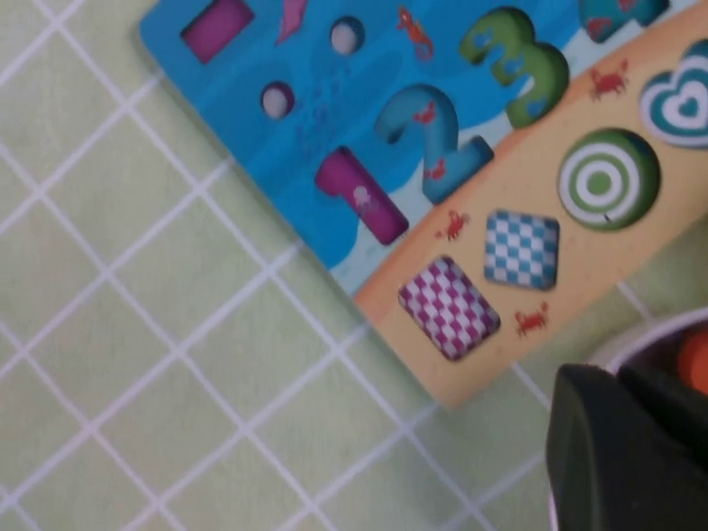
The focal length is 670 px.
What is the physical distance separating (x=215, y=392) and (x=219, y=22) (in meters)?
0.14

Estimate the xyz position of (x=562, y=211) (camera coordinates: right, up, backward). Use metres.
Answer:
(0.074, 0.022, -0.243)

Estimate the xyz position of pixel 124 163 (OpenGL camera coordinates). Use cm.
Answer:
(-8.9, 4.2, -26.2)

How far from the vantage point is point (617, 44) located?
0.24 m

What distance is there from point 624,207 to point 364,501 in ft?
0.49

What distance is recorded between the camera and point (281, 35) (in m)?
0.25

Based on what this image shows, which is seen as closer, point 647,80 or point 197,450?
point 647,80

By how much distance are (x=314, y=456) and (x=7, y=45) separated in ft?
0.66

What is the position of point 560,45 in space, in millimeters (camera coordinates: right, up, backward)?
(72, 79, -238)

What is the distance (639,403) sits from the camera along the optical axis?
9.6 centimetres

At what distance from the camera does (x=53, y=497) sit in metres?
0.28

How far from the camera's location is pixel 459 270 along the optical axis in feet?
0.81

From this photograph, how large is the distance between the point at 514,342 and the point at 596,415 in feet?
0.53

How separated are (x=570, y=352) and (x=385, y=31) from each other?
0.14 metres

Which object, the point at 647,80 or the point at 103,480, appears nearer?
the point at 647,80

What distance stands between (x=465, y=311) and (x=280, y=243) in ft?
0.24

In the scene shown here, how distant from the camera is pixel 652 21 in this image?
0.770 feet

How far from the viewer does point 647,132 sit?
0.24 m

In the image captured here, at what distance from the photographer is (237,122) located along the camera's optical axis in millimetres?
251

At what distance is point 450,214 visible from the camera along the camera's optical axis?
0.807 feet
